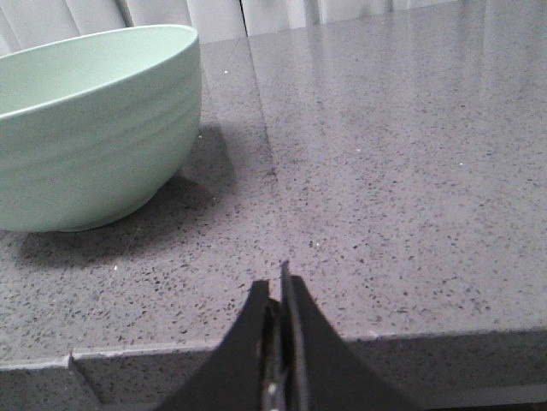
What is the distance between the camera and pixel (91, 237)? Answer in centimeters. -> Roughly 27.6 centimeters from the viewpoint.
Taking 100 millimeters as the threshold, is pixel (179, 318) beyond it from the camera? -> yes
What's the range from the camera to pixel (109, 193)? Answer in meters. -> About 0.239 meters.
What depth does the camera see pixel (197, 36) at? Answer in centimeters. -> 26.6 centimeters.
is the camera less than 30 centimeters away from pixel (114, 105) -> yes
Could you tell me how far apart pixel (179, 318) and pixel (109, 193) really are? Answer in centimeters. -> Estimated: 8.4 centimeters.
